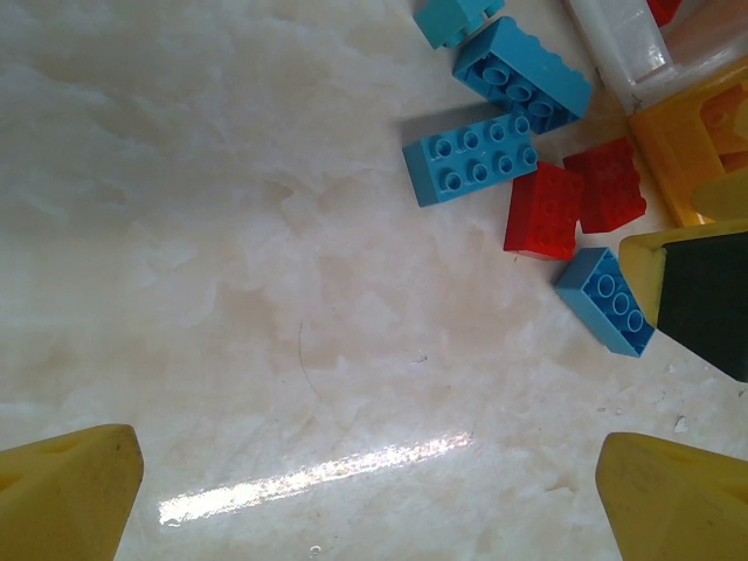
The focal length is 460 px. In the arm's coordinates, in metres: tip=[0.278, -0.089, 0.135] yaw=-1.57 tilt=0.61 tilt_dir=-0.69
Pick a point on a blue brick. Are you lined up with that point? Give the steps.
Blue brick: pixel (505, 63)
Spot straight below the gripper: (257, 360)
Gap right in the image ≈ 0.109 m
Gap up in the image ≈ 0.140 m
Image right, in the arm's axes = (cos(yaw), sin(yaw)) = (cos(-1.57), sin(-1.57)) = (0.001, -1.000)
Image up, in the arm's axes = (-sin(yaw), cos(yaw)) = (1.000, 0.001)
Move = gap right × image right + gap up × image up = 0.109 × (0.001, -1.000) + 0.140 × (1.000, 0.001) = (0.140, -0.109) m
Target = tip + move = (0.278, -0.089) + (0.140, -0.109) = (0.418, -0.198) m
Length of the move = √(0.140² + (-0.109)²) = 0.177 m
Lined up (within 0.02 m)? 0.177 ≥ 0.02, so no
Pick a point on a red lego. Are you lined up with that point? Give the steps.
Red lego: pixel (546, 195)
Spot straight below the gripper: (257, 360)
Gap right in the image ≈ 0.146 m
Gap up in the image ≈ 0.082 m
Image right, in the arm's axes = (cos(yaw), sin(yaw)) = (cos(-1.57), sin(-1.57)) = (0.001, -1.000)
Image up, in the arm's axes = (-sin(yaw), cos(yaw)) = (1.000, 0.001)
Move = gap right × image right + gap up × image up = 0.146 × (0.001, -1.000) + 0.082 × (1.000, 0.001) = (0.082, -0.146) m
Target = tip + move = (0.278, -0.089) + (0.082, -0.146) = (0.360, -0.235) m
Length of the move = √(0.082² + (-0.146)²) = 0.167 m
Lined up (within 0.02 m)? 0.167 ≥ 0.02, so no
